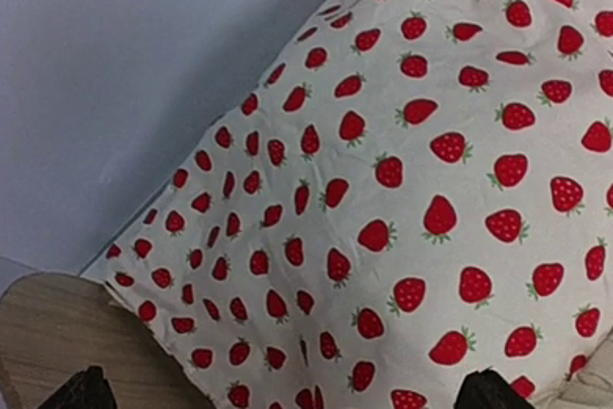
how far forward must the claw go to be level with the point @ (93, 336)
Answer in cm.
18.4
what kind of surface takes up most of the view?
white fabric with a strawberry print
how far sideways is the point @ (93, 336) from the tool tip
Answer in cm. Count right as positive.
-13.8
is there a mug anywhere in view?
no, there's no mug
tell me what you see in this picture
a white cloth printed with red strawberries lies next to a plain bluish-grey surface, with a curved piece of brown wood-look material at the lower left and dark gripper tips at the bottom edge.
